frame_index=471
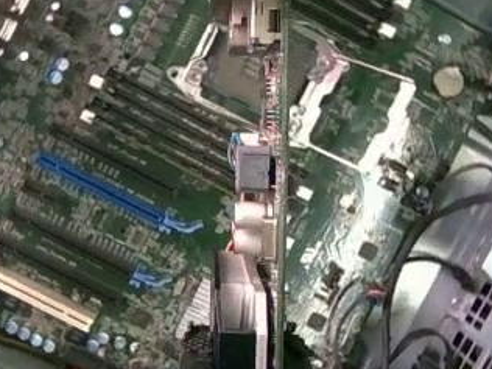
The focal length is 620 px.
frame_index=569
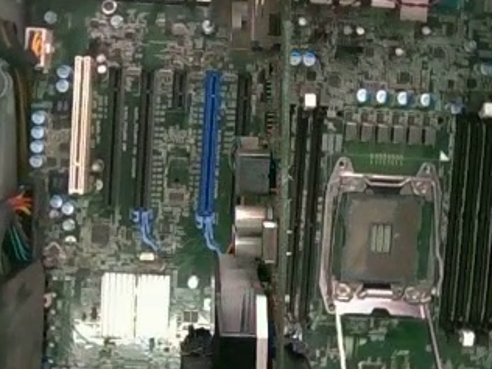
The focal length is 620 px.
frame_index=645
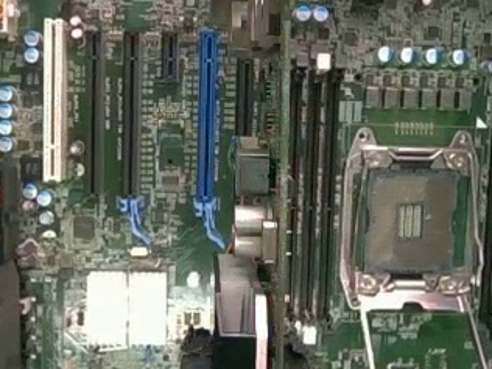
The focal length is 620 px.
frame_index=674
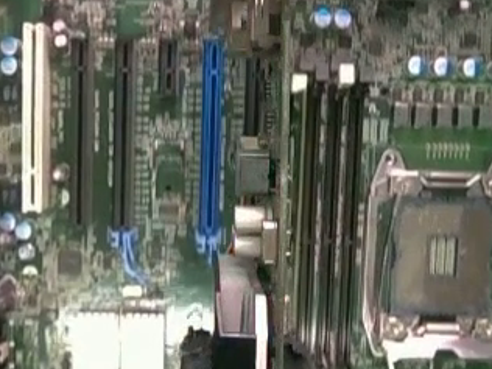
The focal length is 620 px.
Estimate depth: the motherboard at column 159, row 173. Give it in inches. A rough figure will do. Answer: 12 inches
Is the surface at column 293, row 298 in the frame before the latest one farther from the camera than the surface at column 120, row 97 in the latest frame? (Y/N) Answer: Y
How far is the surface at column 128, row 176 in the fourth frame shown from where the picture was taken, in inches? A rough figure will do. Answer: 11 inches
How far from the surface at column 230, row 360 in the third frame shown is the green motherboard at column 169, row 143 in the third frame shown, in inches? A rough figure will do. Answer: 9 inches
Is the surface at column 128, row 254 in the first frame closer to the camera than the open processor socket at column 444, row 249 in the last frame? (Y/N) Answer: N
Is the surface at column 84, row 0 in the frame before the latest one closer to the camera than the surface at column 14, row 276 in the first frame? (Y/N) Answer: Y
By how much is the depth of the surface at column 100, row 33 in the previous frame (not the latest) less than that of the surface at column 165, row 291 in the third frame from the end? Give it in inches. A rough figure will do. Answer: 3 inches
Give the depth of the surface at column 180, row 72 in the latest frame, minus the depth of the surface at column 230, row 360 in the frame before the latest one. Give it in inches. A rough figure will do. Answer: 6 inches
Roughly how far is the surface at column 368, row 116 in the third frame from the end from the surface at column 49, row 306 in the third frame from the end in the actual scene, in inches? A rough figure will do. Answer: 9 inches
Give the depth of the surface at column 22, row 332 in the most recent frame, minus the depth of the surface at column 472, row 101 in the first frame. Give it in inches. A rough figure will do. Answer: -5 inches
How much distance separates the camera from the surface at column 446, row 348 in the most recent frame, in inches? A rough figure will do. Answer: 12 inches
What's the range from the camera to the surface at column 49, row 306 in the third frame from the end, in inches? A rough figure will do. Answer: 16 inches
